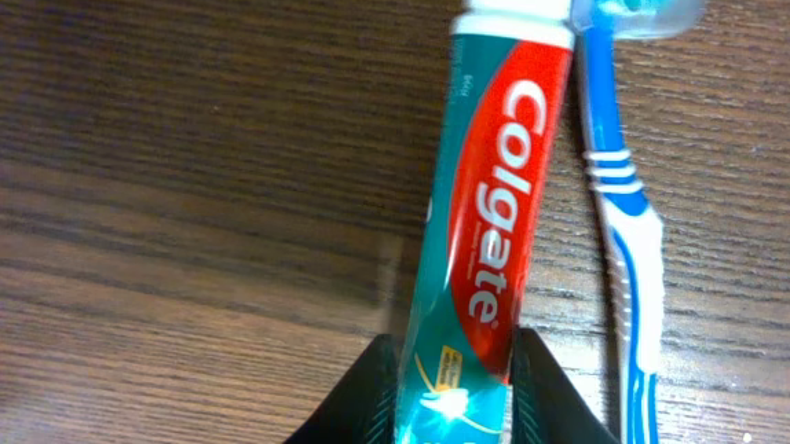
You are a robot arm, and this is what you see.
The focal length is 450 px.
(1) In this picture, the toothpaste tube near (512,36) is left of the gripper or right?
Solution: Right.
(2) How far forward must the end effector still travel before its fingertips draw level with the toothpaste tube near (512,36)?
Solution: About 0.014 metres.
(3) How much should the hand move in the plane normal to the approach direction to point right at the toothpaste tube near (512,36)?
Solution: Right 0.014 metres / up 0.064 metres.
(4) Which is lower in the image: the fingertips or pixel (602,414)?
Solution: Pixel (602,414).
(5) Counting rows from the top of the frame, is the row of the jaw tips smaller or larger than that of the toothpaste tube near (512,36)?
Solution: Larger.
